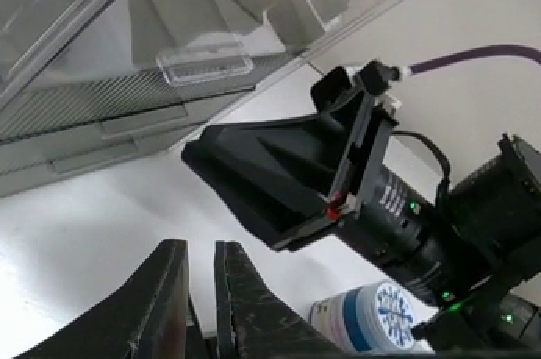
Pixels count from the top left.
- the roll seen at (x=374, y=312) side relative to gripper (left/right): Right.
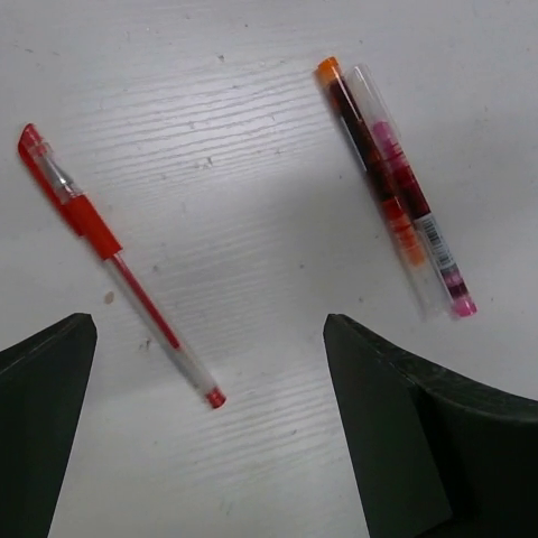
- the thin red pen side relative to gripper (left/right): Left.
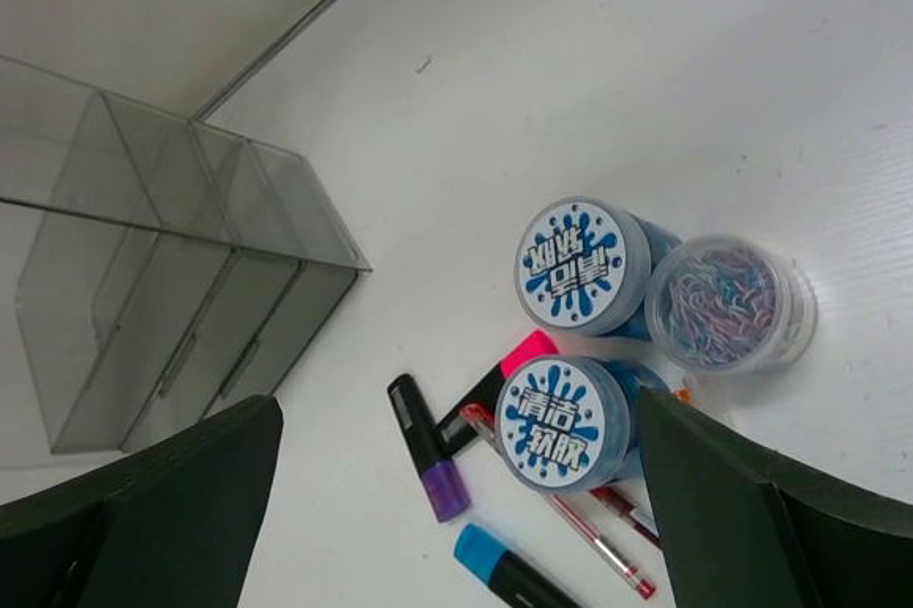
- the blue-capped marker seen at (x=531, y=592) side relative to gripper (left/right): Right.
